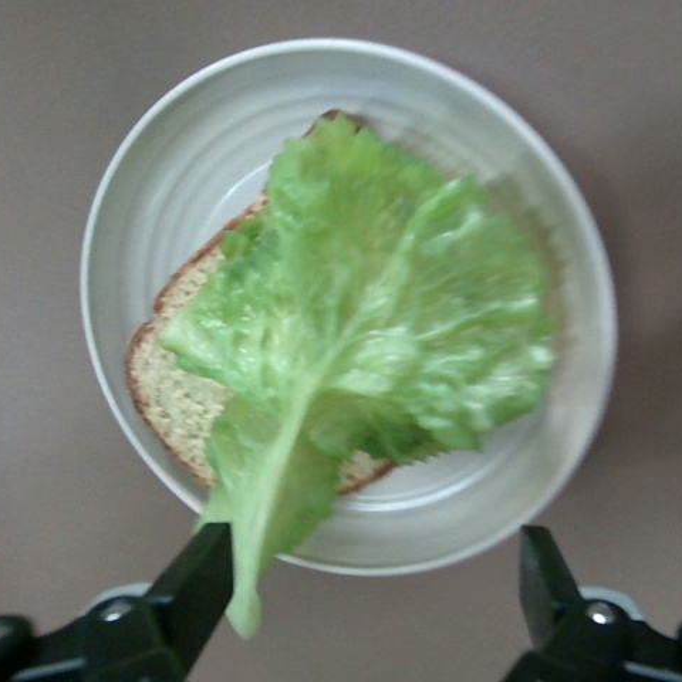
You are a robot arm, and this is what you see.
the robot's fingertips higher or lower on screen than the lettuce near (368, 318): Lower.
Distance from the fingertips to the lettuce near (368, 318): 69 mm.
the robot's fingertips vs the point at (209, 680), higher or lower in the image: Higher.
